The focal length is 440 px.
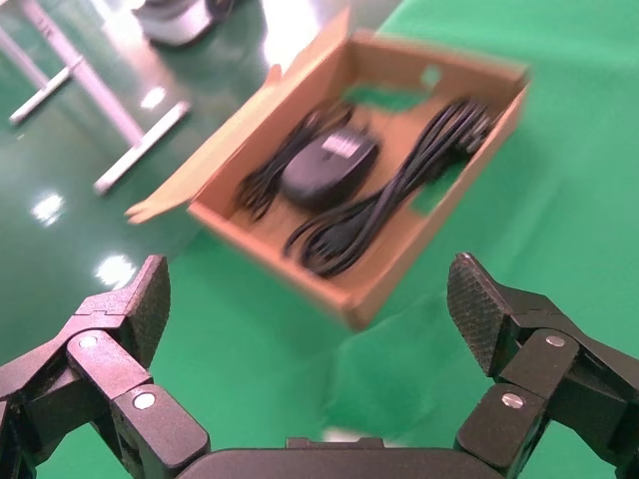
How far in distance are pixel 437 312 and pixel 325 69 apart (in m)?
0.278

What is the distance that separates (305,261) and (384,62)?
231mm

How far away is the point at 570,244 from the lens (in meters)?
0.333

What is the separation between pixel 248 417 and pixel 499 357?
24.4 cm

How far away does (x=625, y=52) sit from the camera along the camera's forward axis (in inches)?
16.13

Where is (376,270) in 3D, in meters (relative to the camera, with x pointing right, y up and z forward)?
(0.045, -0.026, 0.356)

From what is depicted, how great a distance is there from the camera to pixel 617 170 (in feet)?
1.165

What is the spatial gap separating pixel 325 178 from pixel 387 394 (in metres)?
0.188

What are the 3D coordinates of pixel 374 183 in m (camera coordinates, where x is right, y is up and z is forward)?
(0.050, 0.051, 0.404)

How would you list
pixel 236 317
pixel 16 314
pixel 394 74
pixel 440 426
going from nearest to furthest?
pixel 440 426, pixel 236 317, pixel 394 74, pixel 16 314

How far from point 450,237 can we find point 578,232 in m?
0.089

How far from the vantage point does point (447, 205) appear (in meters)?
0.343

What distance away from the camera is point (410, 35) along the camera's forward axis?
19.35 inches

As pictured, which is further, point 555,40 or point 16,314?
point 16,314

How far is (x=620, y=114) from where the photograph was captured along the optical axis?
0.379 metres

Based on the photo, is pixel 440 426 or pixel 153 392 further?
pixel 440 426

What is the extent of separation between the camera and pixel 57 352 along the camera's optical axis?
10.0 centimetres

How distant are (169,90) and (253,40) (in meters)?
0.471

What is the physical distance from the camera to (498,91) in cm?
38.8

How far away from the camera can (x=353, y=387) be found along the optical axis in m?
0.314

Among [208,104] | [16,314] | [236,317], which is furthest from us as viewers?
[208,104]

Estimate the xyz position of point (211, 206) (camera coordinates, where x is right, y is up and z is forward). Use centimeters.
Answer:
(-10.5, 3.2, 41.1)

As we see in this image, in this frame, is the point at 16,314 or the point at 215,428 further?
the point at 16,314
